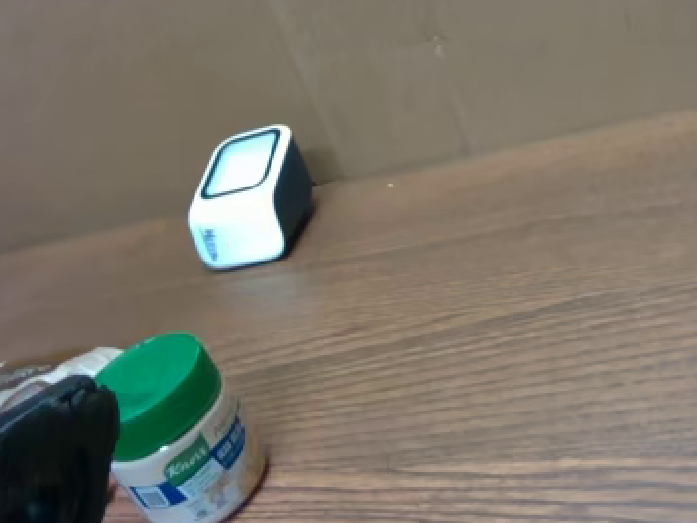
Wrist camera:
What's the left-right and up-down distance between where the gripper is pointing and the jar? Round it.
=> 5 inches to the left; 7 inches down
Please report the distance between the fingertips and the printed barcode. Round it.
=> Roughly 11 inches
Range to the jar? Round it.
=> Roughly 12 inches
